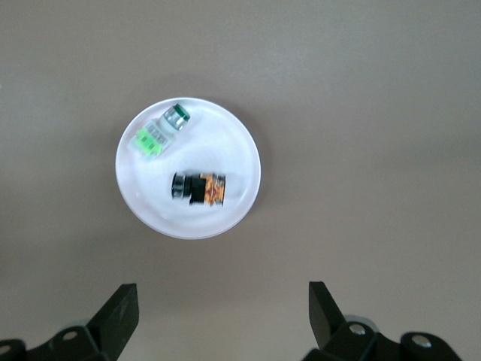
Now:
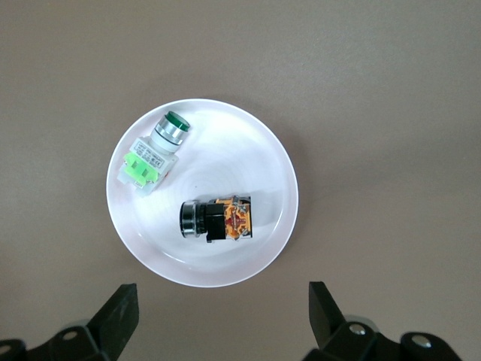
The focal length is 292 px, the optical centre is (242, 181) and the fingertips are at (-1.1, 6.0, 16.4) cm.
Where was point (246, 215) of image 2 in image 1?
[220, 189]
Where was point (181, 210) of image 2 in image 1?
[174, 178]
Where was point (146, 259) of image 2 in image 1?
[139, 212]
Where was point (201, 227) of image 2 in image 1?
[187, 193]
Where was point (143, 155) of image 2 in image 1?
[152, 133]
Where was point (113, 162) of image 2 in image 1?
[126, 134]
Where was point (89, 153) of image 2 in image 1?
[104, 122]
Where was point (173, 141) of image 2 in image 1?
[176, 126]
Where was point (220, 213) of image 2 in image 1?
[203, 185]
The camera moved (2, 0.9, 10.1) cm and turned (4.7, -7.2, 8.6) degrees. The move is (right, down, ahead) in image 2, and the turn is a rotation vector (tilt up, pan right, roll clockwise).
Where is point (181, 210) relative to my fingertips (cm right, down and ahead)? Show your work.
In image 1: (174, 178)
Lens distortion: small
With the camera's turn undone = (174, 178) rotated by (-4.7, 7.2, -8.6) degrees = (214, 209)
Shift in x = 214 - 181 = 33 px
Pixels from centre = 214 - 242 = -28 px
Depth = (focal length × move right - pixels from centre × move ahead) / shift = (292 × 2 - (-28) × 10.1) / 33 = (584 - (-282.8)) / 33 = 866.8 / 33 = 26.3 cm
Right of the camera = (x - centre x) × depth / focal length = (181 - 242) × 26.3 / 292 = -5.5 cm
Down from the camera = (y - centre y) × depth / focal length = (210 - 181) × 26.3 / 292 = 2.6 cm
Offset = (right, down, depth) - fingertips = (-5.5, 2.6, 26.3) - (-1.1, 6.0, 16.4) = (-4.4, -3.4, 9.9) cm
Between the fingers? no
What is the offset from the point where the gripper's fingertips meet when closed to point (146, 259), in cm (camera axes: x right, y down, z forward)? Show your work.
In image 1: (139, 212)
Lens distortion: small
With the camera's turn undone = (139, 212) rotated by (-4.7, 7.2, -8.6) degrees = (185, 247)
Shift in x = 185 - 146 = 39 px
Pixels from centre = 185 - 242 = -57 px
Depth = (focal length × move right - pixels from centre × move ahead) / shift = (292 × 2 - (-57) × 10.1) / 39 = (584 - (-575.7)) / 39 = 1159.7 / 39 = 29.7 cm
Right of the camera = (x - centre x) × depth / focal length = (146 - 242) × 29.7 / 292 = -9.8 cm
Down from the camera = (y - centre y) × depth / focal length = (259 - 181) × 29.7 / 292 = 7.9 cm
Offset = (right, down, depth) - fingertips = (-9.8, 7.9, 29.7) - (-1.1, 6.0, 16.4) = (-8.7, 1.9, 13.3) cm
Between the fingers? no
